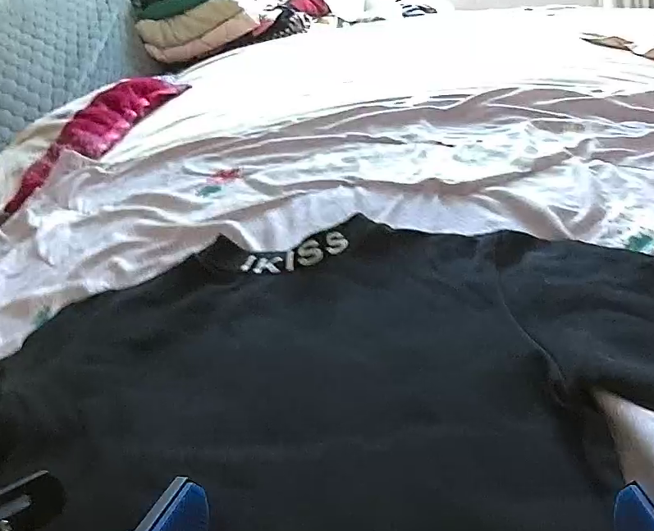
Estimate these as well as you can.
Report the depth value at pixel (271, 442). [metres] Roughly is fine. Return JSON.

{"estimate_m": 0.27}

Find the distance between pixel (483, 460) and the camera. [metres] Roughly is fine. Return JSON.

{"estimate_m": 0.22}

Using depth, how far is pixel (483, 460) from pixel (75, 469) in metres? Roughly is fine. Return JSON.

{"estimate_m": 0.25}

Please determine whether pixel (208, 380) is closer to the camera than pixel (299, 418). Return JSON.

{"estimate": false}

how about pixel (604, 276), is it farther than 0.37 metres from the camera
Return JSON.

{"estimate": false}

